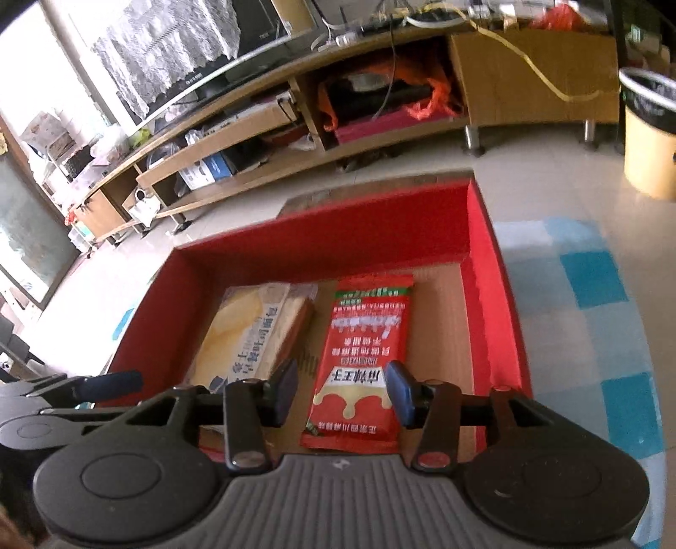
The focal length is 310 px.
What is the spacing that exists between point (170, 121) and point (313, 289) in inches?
53.16

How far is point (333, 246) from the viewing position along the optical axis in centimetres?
24.9

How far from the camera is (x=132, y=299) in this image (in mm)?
1026

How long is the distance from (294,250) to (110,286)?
4.718 feet

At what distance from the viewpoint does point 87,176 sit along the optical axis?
1023 millimetres

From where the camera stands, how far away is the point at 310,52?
73.6 centimetres

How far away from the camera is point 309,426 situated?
183 mm

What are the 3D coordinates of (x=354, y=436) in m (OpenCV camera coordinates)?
(0.007, 0.082, 0.169)

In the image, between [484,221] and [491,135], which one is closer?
[484,221]

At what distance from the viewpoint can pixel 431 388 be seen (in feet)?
0.310

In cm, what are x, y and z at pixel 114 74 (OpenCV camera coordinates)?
(-88.1, -85.3, 75.3)

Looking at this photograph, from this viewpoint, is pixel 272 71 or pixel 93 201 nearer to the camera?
pixel 272 71

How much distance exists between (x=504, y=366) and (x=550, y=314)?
0.274ft

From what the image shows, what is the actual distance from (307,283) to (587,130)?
91.5 centimetres

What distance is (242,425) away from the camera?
7.0cm

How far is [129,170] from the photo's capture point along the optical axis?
46.29 inches

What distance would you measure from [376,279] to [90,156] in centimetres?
184.2

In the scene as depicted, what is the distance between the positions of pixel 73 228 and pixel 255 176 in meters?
1.937

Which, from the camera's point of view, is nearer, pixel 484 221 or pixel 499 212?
pixel 484 221

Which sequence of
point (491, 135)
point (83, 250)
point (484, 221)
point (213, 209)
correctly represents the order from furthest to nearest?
point (83, 250), point (213, 209), point (491, 135), point (484, 221)

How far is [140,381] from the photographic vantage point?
8.01 inches

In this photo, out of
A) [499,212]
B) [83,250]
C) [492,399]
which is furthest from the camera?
[83,250]

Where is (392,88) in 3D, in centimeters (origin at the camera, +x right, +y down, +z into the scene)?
(13.2, -53.0, 68.1)
